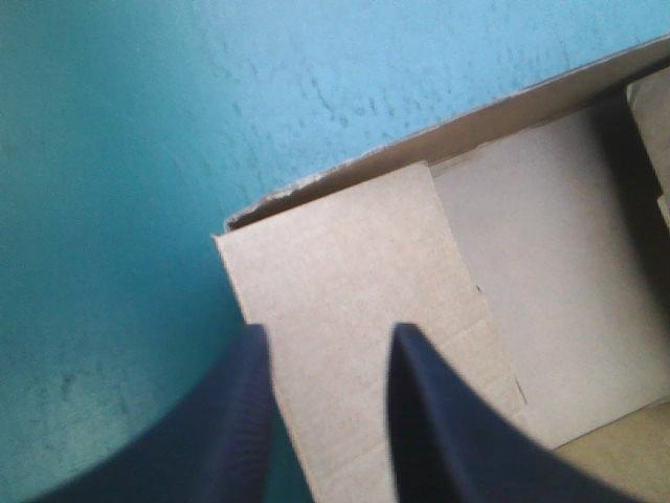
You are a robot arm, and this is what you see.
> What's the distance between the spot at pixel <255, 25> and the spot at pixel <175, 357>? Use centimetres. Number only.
20.1
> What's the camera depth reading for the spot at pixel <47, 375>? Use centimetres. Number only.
29.5
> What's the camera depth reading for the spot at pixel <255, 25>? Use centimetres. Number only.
31.1
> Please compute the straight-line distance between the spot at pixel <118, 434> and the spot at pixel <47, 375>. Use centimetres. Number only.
5.2
